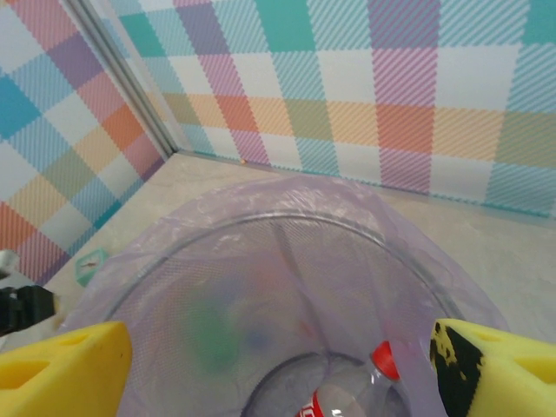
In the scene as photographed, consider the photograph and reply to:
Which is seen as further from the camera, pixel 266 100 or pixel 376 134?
pixel 266 100

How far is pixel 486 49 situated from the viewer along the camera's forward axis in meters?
0.406

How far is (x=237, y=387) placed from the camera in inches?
16.67

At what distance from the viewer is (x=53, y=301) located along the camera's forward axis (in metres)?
0.533

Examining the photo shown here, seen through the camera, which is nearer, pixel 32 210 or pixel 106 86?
pixel 32 210

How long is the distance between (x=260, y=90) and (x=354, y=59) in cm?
20.3

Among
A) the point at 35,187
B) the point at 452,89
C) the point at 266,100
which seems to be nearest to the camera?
the point at 452,89

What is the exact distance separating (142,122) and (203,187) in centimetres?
27.2

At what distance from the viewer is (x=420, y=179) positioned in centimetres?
60.3

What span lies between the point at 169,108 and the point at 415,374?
0.787 m

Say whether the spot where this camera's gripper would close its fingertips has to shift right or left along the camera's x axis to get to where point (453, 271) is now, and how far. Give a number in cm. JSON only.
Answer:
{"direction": "right", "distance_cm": 10.1}

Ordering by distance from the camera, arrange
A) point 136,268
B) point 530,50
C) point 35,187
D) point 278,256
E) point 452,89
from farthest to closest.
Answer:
point 35,187
point 452,89
point 530,50
point 278,256
point 136,268

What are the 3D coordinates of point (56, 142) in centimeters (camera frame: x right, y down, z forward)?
(-47.2, -14.5, 73.3)

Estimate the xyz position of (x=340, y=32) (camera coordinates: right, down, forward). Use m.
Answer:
(0.094, -0.252, 0.482)

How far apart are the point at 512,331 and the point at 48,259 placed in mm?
886

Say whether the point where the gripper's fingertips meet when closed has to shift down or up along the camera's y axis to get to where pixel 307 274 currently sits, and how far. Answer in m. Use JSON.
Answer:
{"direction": "down", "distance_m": 0.025}

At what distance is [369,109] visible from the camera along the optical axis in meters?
0.551

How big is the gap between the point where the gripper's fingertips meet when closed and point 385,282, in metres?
0.170

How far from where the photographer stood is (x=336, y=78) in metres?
0.541

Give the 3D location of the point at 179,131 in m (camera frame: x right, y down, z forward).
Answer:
(-0.251, -0.207, 0.904)

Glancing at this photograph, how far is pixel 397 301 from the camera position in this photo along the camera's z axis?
0.782ft

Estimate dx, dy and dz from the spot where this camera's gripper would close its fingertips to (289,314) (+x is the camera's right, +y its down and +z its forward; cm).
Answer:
(1.6, 8.3, 29.1)

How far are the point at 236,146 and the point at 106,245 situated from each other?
0.369 metres

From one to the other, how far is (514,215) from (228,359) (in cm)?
48.8

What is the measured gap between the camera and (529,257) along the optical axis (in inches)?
18.72

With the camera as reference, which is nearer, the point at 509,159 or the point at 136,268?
the point at 136,268

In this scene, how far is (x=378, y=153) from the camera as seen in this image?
0.610 metres
